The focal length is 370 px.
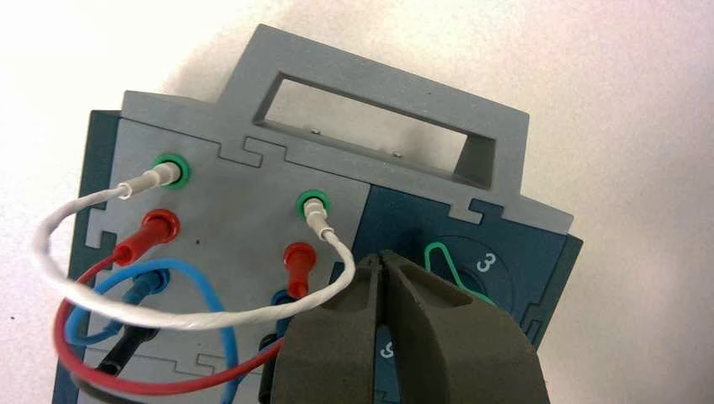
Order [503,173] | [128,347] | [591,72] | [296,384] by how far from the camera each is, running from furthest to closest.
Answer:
[591,72] > [503,173] > [128,347] > [296,384]

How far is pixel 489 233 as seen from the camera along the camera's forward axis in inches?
6.57

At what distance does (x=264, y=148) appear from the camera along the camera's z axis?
14.3 centimetres

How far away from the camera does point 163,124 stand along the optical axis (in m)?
0.136

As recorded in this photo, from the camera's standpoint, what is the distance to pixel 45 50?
0.652 ft

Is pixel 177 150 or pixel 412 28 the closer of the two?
pixel 177 150

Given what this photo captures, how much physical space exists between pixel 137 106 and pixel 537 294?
0.193 metres

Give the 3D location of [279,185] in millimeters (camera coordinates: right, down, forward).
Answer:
(-31, -8, 148)

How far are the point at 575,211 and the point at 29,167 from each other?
36.2 centimetres

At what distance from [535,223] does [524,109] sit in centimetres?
11.1

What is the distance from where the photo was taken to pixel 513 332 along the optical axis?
0.244ft

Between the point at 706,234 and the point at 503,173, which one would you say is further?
the point at 706,234

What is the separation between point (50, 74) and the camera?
20.2cm

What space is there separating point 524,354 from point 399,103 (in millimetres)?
104

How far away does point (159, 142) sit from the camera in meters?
0.137

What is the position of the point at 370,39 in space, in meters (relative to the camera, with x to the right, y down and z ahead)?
(0.008, -0.101, 0.221)

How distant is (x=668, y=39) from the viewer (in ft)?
0.811

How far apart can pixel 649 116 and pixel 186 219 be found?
12.20 inches

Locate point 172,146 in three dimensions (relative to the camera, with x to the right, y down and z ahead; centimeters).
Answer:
(-7.0, -2.2, 13.8)

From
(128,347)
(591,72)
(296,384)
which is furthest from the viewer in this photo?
(591,72)

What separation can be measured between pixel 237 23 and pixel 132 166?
116 mm

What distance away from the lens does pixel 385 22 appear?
220 mm

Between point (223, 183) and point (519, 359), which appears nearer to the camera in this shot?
point (519, 359)
